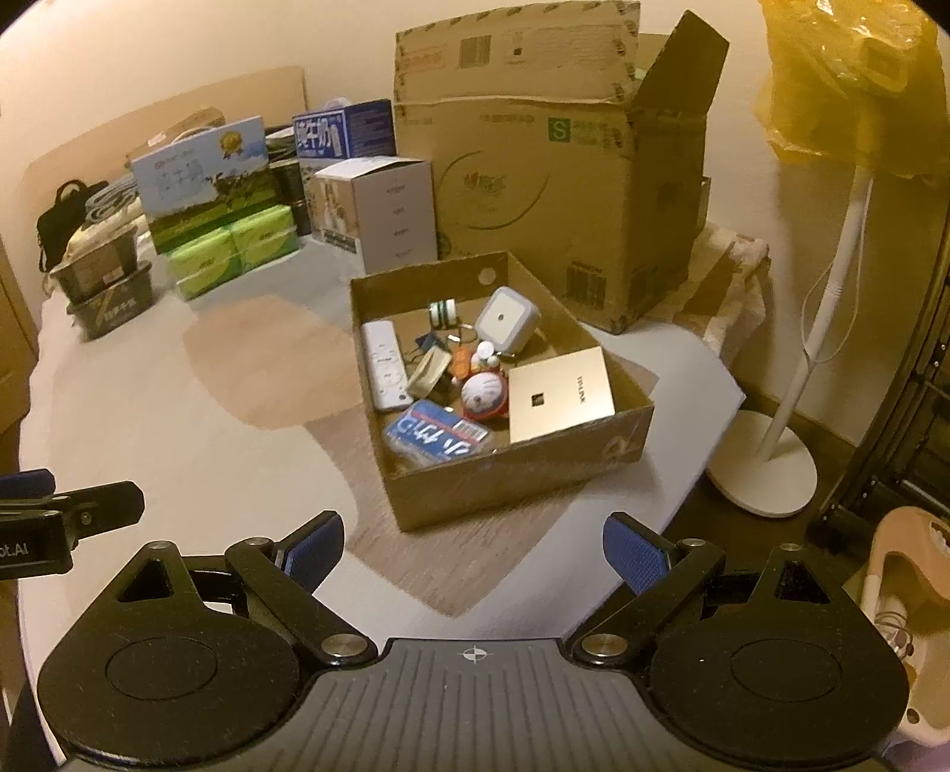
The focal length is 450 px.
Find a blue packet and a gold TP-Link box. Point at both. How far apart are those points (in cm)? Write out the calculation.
Blue packet: at (437, 438), depth ≈ 35.6 cm
Gold TP-Link box: at (559, 395), depth ≈ 36.8 cm
Difference across the image ≈ 10.6 cm
Depth difference = 36.8 - 35.6 = 1.2 cm
Straight-line distance = √(difference across the image² + depth difference²) = √(10.6² + 1.2²) = 10.7 cm
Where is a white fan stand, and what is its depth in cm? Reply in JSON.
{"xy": [766, 470], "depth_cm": 87.6}
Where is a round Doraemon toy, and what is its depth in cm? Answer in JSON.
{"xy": [484, 396], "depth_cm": 38.5}
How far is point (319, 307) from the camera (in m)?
0.61
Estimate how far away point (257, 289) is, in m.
0.68
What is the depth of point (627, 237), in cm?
43.8
